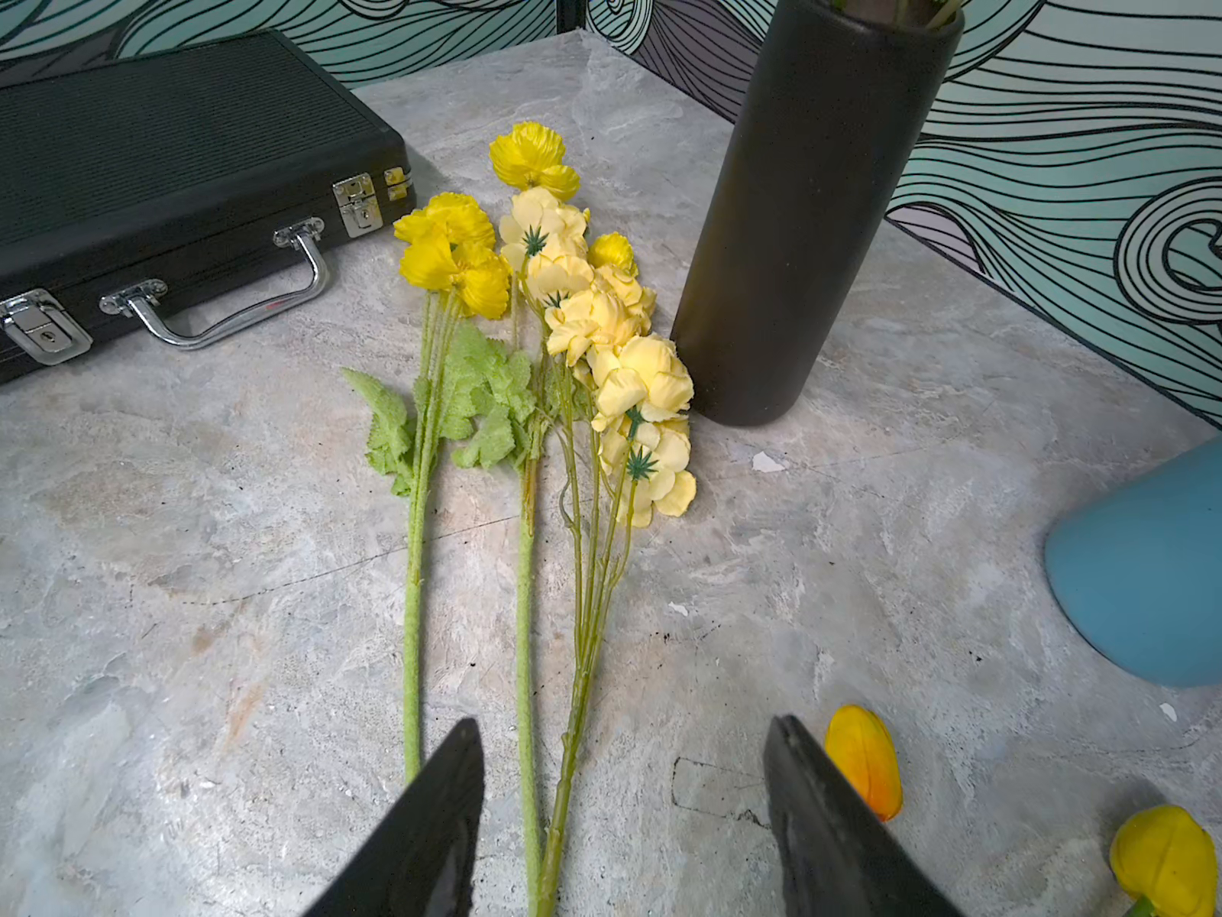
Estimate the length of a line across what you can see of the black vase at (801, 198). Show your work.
Physical size ≈ 8.1 cm
Edges: (722, 166), (876, 230)
Size in pixels = √((876 − 722)² + (230 − 166)²) = 167 px
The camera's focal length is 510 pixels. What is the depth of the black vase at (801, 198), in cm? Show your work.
Distance from the camera = focal length × physical size ÷ size in pixels = 510 × 8.1 ÷ 167 = 24.7 cm
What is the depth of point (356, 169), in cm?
37.5
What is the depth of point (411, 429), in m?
0.33
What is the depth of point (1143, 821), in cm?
24.0
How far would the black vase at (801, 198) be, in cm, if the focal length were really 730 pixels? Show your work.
Distance from the camera = focal length × physical size ÷ size in pixels = 730 × 8.1 ÷ 167 = 35.4 cm
